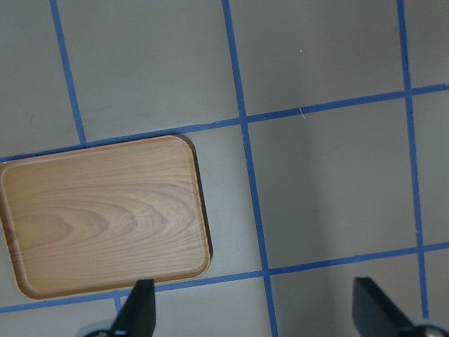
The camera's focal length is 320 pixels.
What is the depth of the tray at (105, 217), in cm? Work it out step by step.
True size ~ 31.4 cm
Edges: (5, 235), (204, 203)
Apparent size = sqrt((204 - 5)**2 + (235 - 203)**2) = 202 px
Depth = focal length * true size / apparent size = 320 * 31.4 / 202 = 49.7 cm
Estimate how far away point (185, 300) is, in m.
0.517
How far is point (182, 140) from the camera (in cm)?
47.7
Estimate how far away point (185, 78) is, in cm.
47.1
